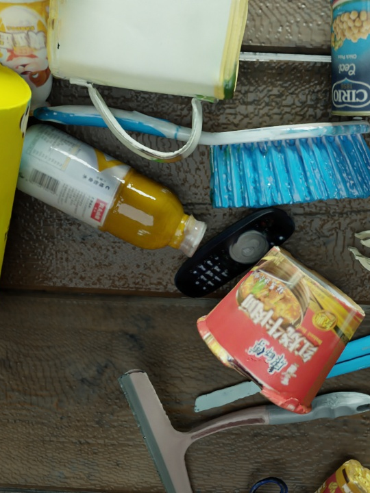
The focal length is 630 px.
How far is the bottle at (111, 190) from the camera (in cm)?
59.6
